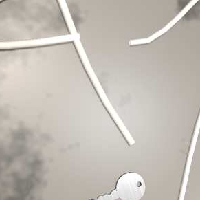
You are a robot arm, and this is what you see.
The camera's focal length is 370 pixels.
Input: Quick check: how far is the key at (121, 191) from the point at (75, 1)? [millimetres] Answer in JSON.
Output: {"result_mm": 147}
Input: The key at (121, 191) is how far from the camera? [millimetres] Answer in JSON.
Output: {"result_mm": 274}
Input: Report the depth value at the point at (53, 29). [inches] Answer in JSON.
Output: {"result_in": 10.9}
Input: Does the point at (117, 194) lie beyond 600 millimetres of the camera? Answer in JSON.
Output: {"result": false}
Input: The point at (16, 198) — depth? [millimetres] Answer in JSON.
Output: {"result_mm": 263}
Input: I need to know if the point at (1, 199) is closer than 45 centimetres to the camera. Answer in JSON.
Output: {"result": true}
